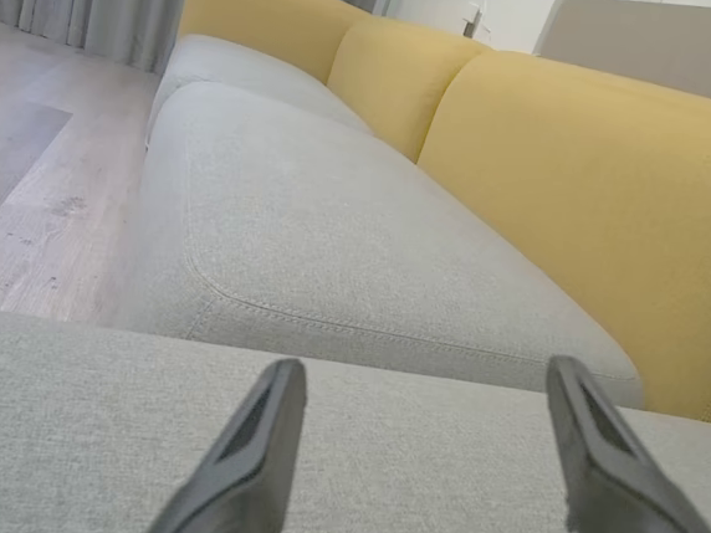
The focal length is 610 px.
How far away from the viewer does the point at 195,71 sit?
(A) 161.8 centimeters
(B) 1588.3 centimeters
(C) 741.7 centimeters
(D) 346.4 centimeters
A
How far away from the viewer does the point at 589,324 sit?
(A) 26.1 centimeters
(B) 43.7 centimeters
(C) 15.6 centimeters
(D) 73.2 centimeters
D
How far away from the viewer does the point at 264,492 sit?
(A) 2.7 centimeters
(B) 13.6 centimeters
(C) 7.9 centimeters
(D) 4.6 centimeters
C
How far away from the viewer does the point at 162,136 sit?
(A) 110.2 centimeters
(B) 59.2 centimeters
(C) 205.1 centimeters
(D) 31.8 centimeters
A
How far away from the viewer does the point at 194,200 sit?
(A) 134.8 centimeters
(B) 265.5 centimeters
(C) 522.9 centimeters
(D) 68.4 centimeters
D
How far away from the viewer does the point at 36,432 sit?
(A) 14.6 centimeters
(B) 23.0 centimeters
B
